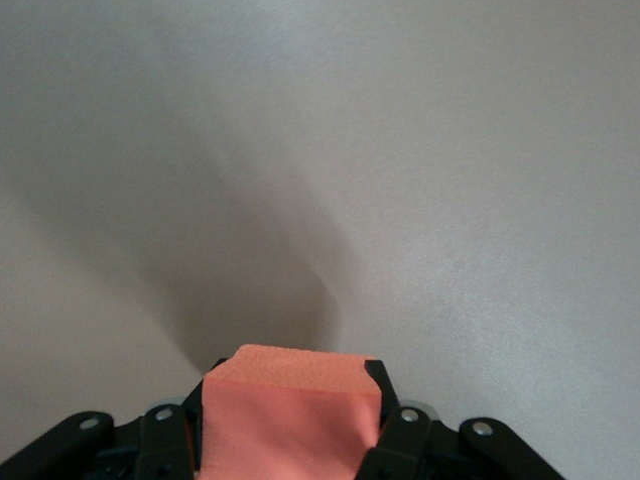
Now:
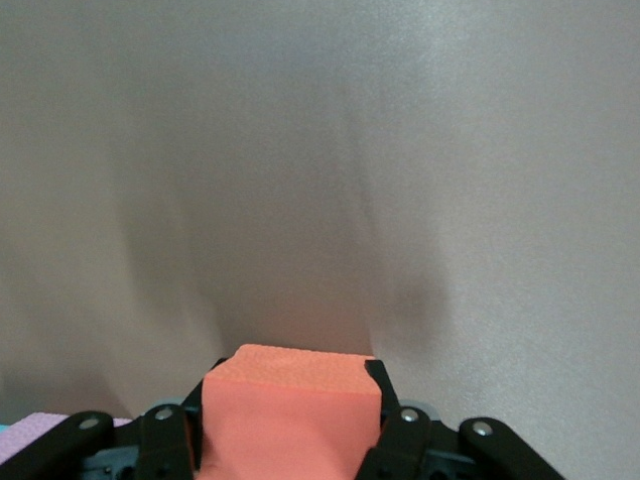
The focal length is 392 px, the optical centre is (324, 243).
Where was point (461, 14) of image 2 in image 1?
[244, 85]
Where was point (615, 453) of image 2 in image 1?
[479, 357]
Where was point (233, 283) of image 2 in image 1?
[163, 355]
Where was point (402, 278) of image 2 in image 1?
[287, 300]
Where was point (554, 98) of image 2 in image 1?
[339, 125]
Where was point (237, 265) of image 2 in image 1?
[159, 340]
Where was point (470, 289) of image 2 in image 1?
[339, 288]
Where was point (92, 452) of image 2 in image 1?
on the gripper
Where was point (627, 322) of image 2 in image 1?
[453, 266]
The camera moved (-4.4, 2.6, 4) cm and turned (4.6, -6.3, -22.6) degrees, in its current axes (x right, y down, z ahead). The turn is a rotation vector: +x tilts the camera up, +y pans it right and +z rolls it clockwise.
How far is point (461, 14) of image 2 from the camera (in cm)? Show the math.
In image 1: (244, 85)
Lens distortion: small
Corrected for the turn = (244, 85) rotated by (-4.6, 6.3, 22.6) degrees = (347, 111)
Disparity in x = 347 - 461 = -114 px
Pixels from centre = 347 - 324 = 23 px
Depth = (focal length × move right - pixels from centre × move ahead) / disparity = (392 × (-4.4) - 23 × 4) / (-114) = (-1724.8 - 92) / (-114) = -1816.8 / (-114) = 15.9 cm
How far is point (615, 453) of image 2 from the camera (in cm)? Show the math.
In image 1: (479, 357)
Lens distortion: small
Corrected for the turn = (479, 357) rotated by (-4.6, 6.3, 22.6) degrees = (468, 462)
Disparity in x = 468 - 615 = -147 px
Pixels from centre = 468 - 324 = 144 px
Depth = (focal length × move right - pixels from centre × move ahead) / disparity = (392 × (-4.4) - 144 × 4) / (-147) = (-1724.8 - 576) / (-147) = -2300.8 / (-147) = 15.7 cm
